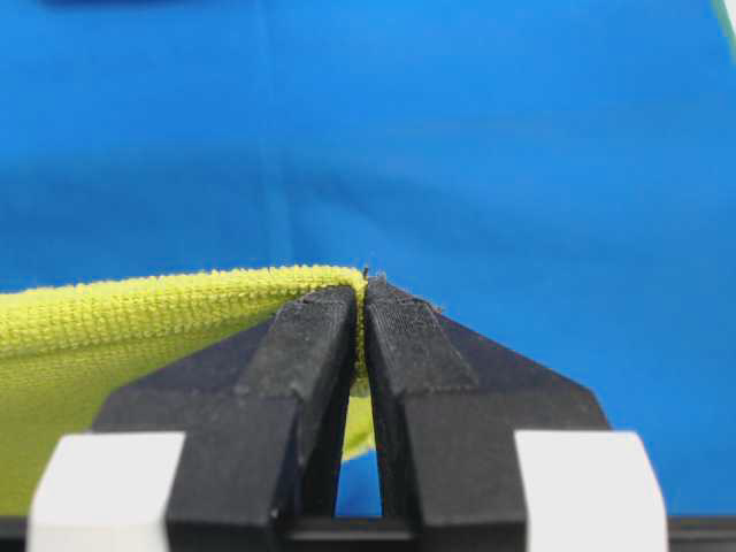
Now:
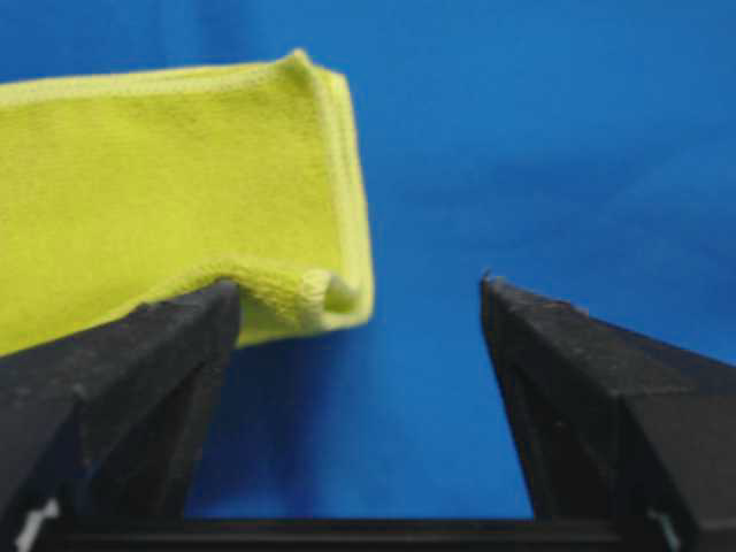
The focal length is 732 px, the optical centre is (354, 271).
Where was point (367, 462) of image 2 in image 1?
out of view
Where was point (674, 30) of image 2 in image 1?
[654, 349]
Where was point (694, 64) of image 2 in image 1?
[672, 380]
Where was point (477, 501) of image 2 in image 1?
out of view
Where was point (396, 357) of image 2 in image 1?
out of view
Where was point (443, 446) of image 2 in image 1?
out of view
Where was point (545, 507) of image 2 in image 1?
on the gripper
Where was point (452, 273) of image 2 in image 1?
out of view
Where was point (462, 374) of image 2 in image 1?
out of view
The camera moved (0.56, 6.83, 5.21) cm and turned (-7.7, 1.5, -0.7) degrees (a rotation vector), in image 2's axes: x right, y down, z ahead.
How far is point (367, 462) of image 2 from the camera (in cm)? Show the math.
Match in image 1: out of view, so can't triangulate
Estimated depth ≈ 18.6 cm
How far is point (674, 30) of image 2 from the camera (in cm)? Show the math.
Match in image 1: (654, 349)
Lens distortion: small
With the camera's turn undone = (654, 349) rotated by (7.7, -1.5, 0.7) degrees = (630, 254)
Shift in y = 254 - 30 = 224 px
Pixels from centre = 254 - 271 = -17 px
Depth = (focal length · move down - pixels from centre · move ahead) / shift = (732 · 6.83 - (-17) · 5.21) / 224 = (4999.56 - (-88.57)) / 224 = 5088.13 / 224 = 22.7 cm
